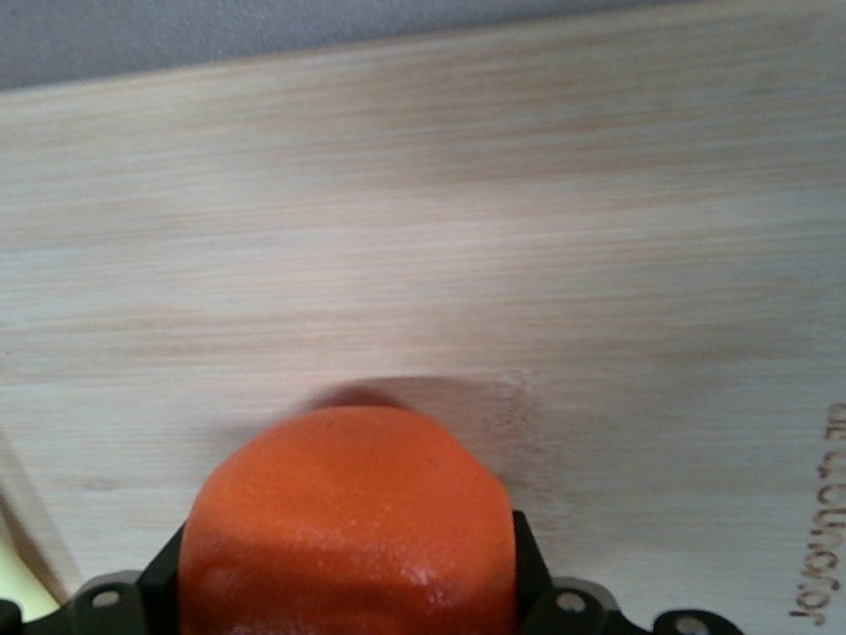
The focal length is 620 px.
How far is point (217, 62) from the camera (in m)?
0.14
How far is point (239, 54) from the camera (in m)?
0.14
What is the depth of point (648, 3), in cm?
12.2
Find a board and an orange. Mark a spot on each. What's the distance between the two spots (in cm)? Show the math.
Board: at (600, 241), depth ≈ 13.0 cm
Orange: at (349, 564), depth ≈ 10.6 cm
Gap across the image ≈ 7.8 cm
Depth gap = 13.0 - 10.6 = 2.4 cm
Total distance = sqrt(gap across the image^2 + depth gap^2) = sqrt(7.8^2 + 2.4^2) = 8.2 cm
